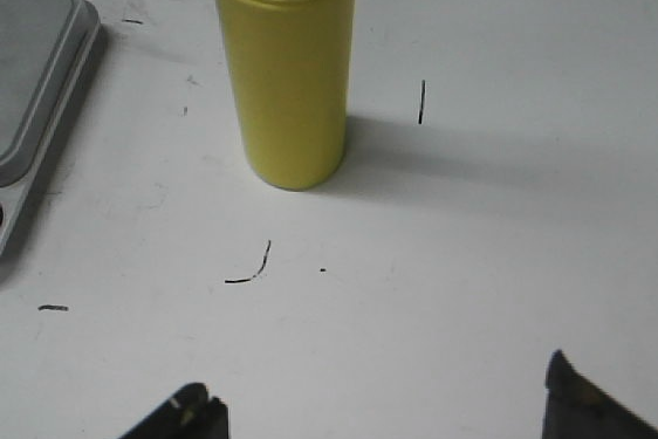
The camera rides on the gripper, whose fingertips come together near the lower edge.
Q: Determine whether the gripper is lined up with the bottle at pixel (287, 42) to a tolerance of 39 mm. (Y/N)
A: N
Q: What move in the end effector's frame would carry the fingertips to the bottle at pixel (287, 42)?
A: left 41 mm, up 72 mm, forward 173 mm
